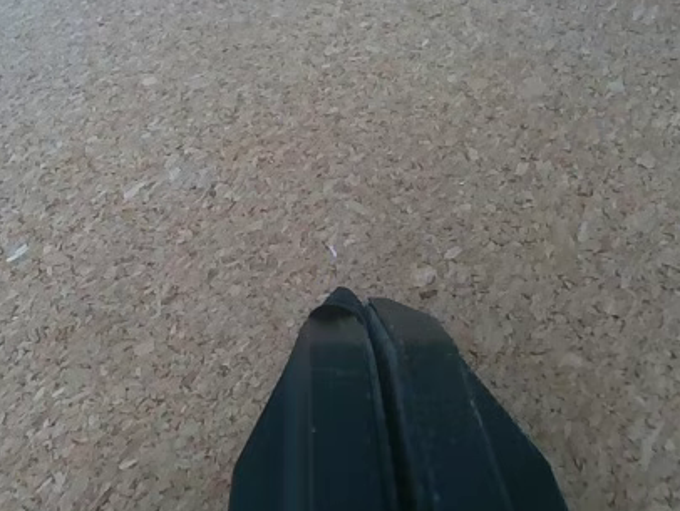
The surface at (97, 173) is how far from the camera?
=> It's 13.6 cm away.
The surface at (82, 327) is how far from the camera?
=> It's 11.2 cm away.
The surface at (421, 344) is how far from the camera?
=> It's 8.3 cm away.
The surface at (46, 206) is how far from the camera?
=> It's 13.1 cm away.
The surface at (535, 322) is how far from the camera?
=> It's 10.5 cm away.
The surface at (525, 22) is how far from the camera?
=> It's 15.2 cm away.
